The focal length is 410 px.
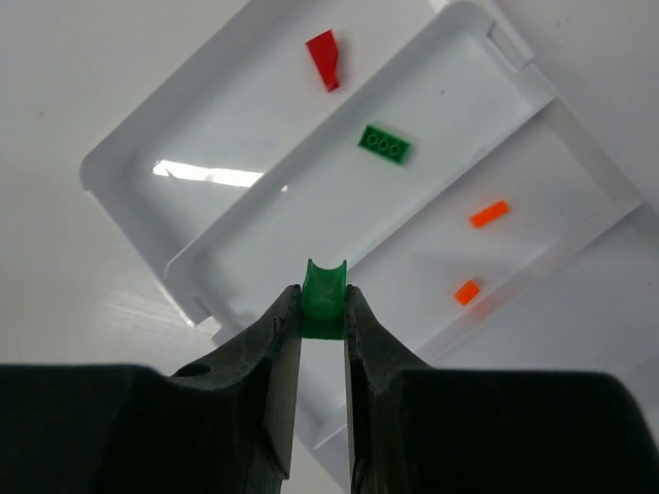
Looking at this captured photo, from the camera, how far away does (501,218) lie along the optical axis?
0.894ft

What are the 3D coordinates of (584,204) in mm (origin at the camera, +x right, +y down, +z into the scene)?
(163, -27, 265)

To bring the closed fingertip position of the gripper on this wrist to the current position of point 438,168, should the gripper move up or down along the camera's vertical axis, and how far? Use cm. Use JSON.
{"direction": "up", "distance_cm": 7.1}

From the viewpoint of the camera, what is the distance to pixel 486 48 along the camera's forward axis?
0.260 meters

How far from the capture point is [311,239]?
291 millimetres

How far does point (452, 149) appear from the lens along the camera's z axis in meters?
0.271

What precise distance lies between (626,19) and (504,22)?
0.097 metres

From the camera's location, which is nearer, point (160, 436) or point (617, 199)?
point (160, 436)

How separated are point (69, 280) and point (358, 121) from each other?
0.261 meters

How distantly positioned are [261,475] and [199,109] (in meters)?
0.283

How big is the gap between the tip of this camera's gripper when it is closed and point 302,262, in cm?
14.6

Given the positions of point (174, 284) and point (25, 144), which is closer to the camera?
point (174, 284)

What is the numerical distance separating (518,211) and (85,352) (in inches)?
13.82

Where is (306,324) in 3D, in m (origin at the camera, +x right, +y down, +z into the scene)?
(-0.008, 0.020, 0.103)

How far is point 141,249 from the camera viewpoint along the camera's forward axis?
10.72 inches

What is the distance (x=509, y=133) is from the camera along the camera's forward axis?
0.257m

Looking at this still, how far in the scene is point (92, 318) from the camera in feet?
1.065

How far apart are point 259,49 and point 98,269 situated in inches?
8.26

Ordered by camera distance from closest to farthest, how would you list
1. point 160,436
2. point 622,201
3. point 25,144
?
1. point 160,436
2. point 622,201
3. point 25,144

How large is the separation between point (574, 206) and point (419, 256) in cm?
10.6

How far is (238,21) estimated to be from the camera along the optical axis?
0.254 metres

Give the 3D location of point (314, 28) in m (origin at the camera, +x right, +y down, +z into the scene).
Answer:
(-0.016, -0.148, 0.275)

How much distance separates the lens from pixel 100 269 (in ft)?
1.045

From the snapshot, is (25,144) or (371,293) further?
(25,144)

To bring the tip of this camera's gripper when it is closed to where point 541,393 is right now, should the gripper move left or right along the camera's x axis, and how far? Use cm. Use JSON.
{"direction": "right", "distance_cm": 2.2}

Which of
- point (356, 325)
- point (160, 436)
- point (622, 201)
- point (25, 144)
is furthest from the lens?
point (25, 144)

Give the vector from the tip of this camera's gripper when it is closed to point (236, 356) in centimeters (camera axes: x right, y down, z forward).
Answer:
(-1.5, 0.5, -6.6)
